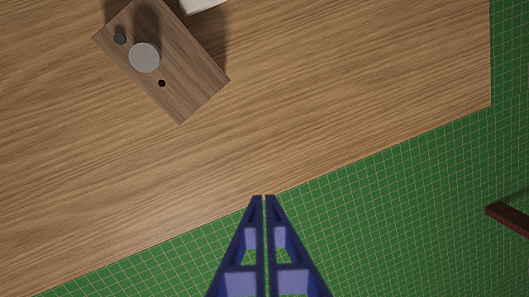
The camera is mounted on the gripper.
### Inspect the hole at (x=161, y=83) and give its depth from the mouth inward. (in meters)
Around 0.010 m.

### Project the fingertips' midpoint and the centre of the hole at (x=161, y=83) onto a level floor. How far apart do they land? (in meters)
Around 0.053 m.

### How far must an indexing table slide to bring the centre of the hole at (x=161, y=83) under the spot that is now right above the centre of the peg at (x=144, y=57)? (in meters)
Around 0.029 m.

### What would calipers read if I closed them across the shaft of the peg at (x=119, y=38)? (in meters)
Around 0.011 m.

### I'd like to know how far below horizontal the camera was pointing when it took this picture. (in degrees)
Around 66°.

